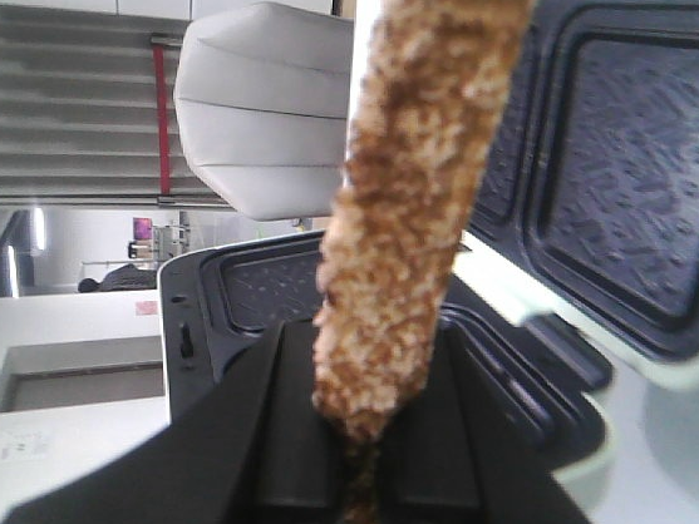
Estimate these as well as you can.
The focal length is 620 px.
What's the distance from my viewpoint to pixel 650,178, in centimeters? 25.0 centimeters from the camera.
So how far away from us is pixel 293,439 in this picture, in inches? Approximately 3.4 inches.
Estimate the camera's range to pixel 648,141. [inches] I'd say 9.9 inches.
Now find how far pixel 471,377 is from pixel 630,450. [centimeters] roughly 29.0 centimeters
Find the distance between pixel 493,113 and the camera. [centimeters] It's about 7.3 centimeters away.
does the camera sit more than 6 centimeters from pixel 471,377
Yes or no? Yes
